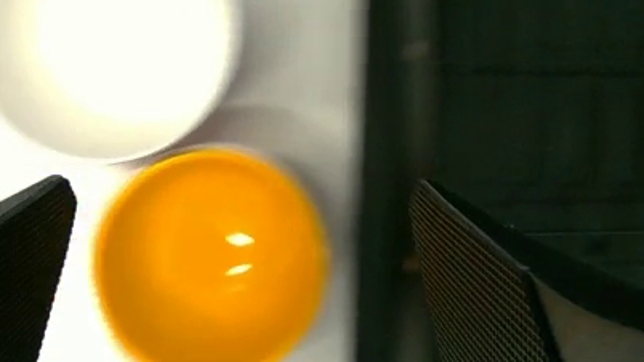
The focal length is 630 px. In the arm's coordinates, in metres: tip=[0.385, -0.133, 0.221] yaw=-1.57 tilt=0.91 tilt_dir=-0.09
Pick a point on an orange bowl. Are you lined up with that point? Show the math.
Orange bowl: at (210, 265)
Where the gripper would land if lowered straight down: (216, 160)
Gap right in the image ≈ -0.001 m
Gap up in the image ≈ -0.057 m
Image right, in the arm's axes = (cos(yaw), sin(yaw)) = (cos(-1.57), sin(-1.57)) = (0.001, -1.000)
Image up, in the arm's axes = (-sin(yaw), cos(yaw)) = (1.000, 0.001)
Move = gap right * image right + gap up * image up = -0.001 * (0.001, -1.000) + (-0.057) * (1.000, 0.001) = (-0.057, 0.001) m
Target = tip + move = (0.385, -0.133) + (-0.057, 0.001) = (0.328, -0.132) m
Length of the move = sqrt((-0.057)^2 + 0.001^2) = 0.057 m
Lined up (within 0.02 m)? 0.057 >= 0.02, so no
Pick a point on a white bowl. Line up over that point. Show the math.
White bowl: at (104, 28)
Where the gripper would land if lowered straight down: (216, 160)
Gap right in the image ≈ -0.062 m
Gap up in the image ≈ 0.071 m
Image right, in the arm's axes = (cos(yaw), sin(yaw)) = (cos(-1.57), sin(-1.57)) = (0.001, -1.000)
Image up, in the arm's axes = (-sin(yaw), cos(yaw)) = (1.000, 0.001)
Move = gap right * image right + gap up * image up = -0.062 * (0.001, -1.000) + 0.071 * (1.000, 0.001) = (0.071, 0.062) m
Target = tip + move = (0.385, -0.133) + (0.071, 0.062) = (0.456, -0.071) m
Length of the move = sqrt(0.071^2 + 0.062^2) = 0.094 m
Lined up before the move (within 0.02 m)? 0.094 >= 0.02, so no
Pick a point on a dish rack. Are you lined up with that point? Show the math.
Dish rack: at (556, 48)
Where the gripper would land if lowered straight down: (216, 160)
Gap right in the image ≈ 0.194 m
Gap up in the image ≈ 0.063 m
Image right, in the arm's axes = (cos(yaw), sin(yaw)) = (cos(-1.57), sin(-1.57)) = (0.001, -1.000)
Image up, in the arm's axes = (-sin(yaw), cos(yaw)) = (1.000, 0.001)
Move = gap right * image right + gap up * image up = 0.194 * (0.001, -1.000) + 0.063 * (1.000, 0.001) = (0.063, -0.194) m
Target = tip + move = (0.385, -0.133) + (0.063, -0.194) = (0.448, -0.327) m
Length of the move = sqrt(0.063^2 + (-0.194)^2) = 0.204 m
Lined up (within 0.02 m)? 0.204 >= 0.02, so no
